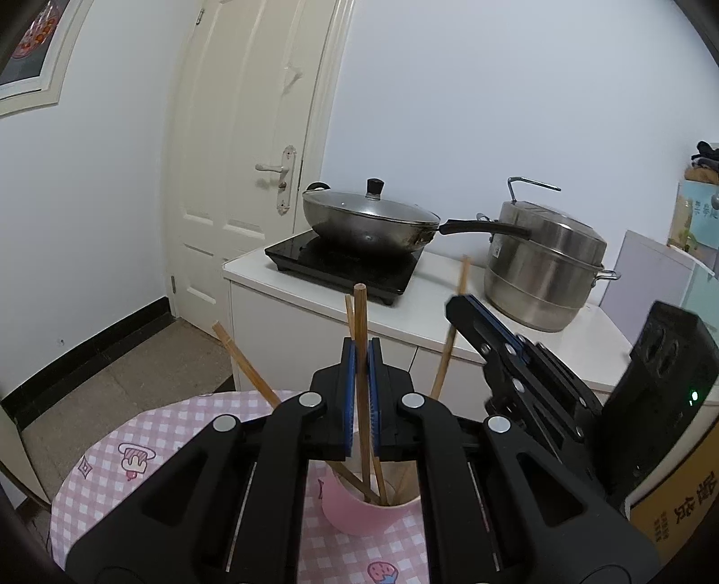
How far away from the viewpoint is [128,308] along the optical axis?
3.780 feet

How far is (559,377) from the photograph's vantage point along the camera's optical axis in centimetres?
13.0

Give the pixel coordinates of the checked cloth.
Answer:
(135, 440)

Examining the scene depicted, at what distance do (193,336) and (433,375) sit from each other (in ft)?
4.683

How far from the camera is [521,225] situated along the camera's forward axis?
48.4 cm

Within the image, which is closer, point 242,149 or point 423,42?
point 423,42

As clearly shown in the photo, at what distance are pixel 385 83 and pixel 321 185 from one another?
0.403 meters

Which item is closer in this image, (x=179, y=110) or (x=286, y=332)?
(x=286, y=332)

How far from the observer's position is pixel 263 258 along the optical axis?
58.6cm

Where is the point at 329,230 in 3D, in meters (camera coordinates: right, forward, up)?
(-0.064, 0.549, 0.093)

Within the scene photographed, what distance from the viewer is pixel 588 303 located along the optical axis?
2.406 ft

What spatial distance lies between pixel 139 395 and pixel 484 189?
159.1 centimetres

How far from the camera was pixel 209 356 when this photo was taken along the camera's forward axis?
1253mm

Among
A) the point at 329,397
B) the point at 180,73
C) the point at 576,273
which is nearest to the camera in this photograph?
the point at 329,397

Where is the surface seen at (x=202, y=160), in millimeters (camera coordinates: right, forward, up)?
(-711, 1023, 524)

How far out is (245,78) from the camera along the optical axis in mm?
837

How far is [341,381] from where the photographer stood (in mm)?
89
